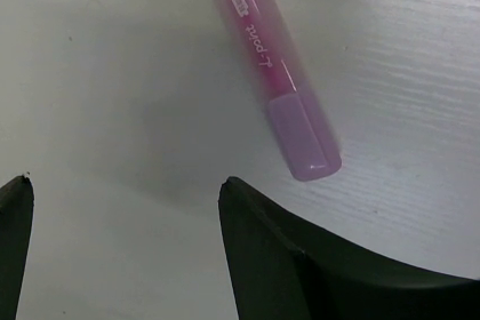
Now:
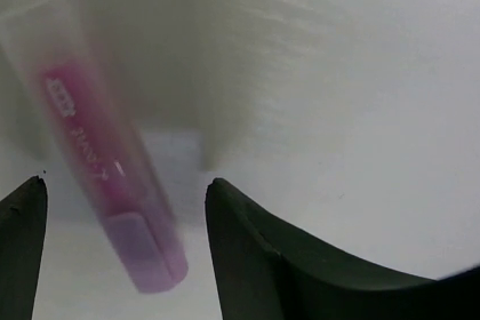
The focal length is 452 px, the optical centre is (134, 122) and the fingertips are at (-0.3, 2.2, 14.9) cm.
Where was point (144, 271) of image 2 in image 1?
[299, 152]
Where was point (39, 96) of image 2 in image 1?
[224, 4]
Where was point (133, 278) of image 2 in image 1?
[287, 158]
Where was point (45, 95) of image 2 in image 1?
[228, 1]
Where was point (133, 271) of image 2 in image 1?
[287, 151]
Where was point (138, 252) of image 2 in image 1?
[296, 131]
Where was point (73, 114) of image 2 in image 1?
[247, 14]
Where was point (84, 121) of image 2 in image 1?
[254, 20]
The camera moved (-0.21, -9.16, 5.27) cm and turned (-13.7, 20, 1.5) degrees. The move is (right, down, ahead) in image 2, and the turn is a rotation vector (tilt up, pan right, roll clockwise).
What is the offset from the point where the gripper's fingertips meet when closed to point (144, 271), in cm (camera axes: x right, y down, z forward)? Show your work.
Match in image 1: (299, 152)
Lens distortion: small
Corrected for the turn = (299, 152) rotated by (13.7, -20, -1.5) degrees = (134, 41)
Parallax in y = 41 − 271 = -230 px
Pixels from centre = 41 − 122 = -81 px
Depth = (focal length × move down − pixels from centre × move ahead) ÷ parallax = (452 × (-9.16) − (-81) × 5.27) ÷ (-230) = (-4140.32 − (-426.87)) ÷ (-230) = -3713.45 ÷ (-230) = 16.1 cm
Right of the camera = (x − centre x) × depth ÷ focal length = (144 − 134) × 16.1 ÷ 452 = 0.4 cm
Down from the camera = (y − centre y) × depth ÷ focal length = (271 − 122) × 16.1 ÷ 452 = 5.3 cm
From the fingertips = (right, down, depth) − fingertips = (0.4, 5.3, 16.1) − (-0.3, 2.2, 14.9) = (0.7, 3.1, 1.2) cm
Is that point where the fingertips would close? no
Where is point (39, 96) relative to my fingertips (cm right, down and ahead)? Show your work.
Match in image 1: (224, 4)
Lens distortion: small
Corrected for the turn = (224, 4) rotated by (13.7, -20, -1.5) degrees = (60, -122)
Parallax in y = -122 − 96 = -218 px
Pixels from centre = -122 − 122 = -244 px
Depth = (focal length × move down − pixels from centre × move ahead) ÷ parallax = (452 × (-9.16) − (-244) × 5.27) ÷ (-218) = (-4140.32 − (-1285.88)) ÷ (-218) = -2854.44 ÷ (-218) = 13.1 cm
Right of the camera = (x − centre x) × depth ÷ focal length = (39 − 134) × 13.1 ÷ 452 = -2.8 cm
Down from the camera = (y − centre y) × depth ÷ focal length = (96 − 122) × 13.1 ÷ 452 = -0.8 cm
From the fingertips = (right, down, depth) − fingertips = (-2.8, -0.8, 13.1) − (-0.3, 2.2, 14.9) = (-2.5, -3.0, -1.8) cm
Is that point where the fingertips would close? no
